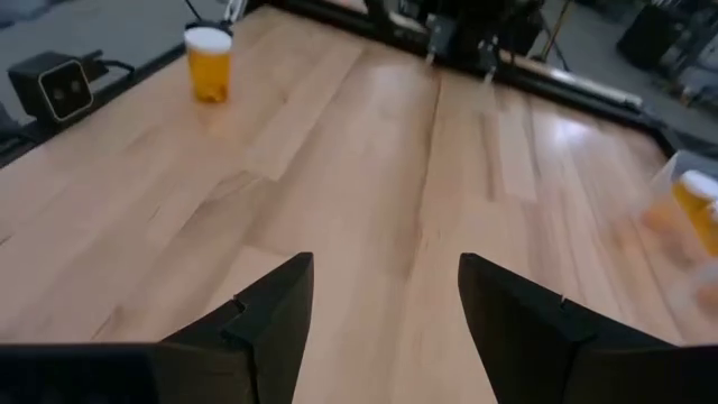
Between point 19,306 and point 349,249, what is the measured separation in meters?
0.219

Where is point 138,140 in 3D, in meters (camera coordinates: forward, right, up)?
(0.335, -0.204, 0.058)

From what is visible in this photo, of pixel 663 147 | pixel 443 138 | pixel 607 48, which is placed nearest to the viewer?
pixel 443 138

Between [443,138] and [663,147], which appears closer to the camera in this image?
[443,138]

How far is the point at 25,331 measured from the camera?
20.8 centimetres

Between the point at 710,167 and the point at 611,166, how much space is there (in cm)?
11.6

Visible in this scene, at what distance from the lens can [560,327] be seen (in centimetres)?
6.3

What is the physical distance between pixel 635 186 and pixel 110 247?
618 millimetres

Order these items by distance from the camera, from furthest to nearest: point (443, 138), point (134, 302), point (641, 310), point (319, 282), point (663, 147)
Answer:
point (663, 147) → point (443, 138) → point (641, 310) → point (319, 282) → point (134, 302)

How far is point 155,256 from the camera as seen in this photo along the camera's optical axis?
0.855 feet

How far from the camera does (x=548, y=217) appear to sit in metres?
0.405

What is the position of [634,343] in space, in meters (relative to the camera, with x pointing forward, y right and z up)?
(0.057, 0.044, -0.023)

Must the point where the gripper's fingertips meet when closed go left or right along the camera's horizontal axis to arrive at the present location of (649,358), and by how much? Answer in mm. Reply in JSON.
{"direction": "right", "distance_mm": 27}

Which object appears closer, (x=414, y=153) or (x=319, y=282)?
(x=319, y=282)

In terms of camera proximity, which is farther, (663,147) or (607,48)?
(607,48)

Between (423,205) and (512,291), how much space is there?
292 mm

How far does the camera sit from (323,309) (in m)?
0.264

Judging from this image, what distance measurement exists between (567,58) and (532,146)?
3406 millimetres

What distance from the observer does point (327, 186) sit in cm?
35.4

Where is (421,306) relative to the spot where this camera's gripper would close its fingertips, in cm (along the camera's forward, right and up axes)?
(17.7, 4.0, -6.3)

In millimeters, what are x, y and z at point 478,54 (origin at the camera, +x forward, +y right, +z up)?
(626, 211, 259)

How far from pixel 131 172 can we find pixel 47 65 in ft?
0.350

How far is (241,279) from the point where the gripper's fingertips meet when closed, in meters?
0.186

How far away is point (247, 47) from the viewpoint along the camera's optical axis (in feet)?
1.673

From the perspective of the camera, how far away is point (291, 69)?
0.497 metres

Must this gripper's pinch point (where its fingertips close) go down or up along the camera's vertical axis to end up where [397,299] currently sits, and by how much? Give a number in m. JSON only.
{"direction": "down", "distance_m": 0.057}

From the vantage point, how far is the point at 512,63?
0.676 meters
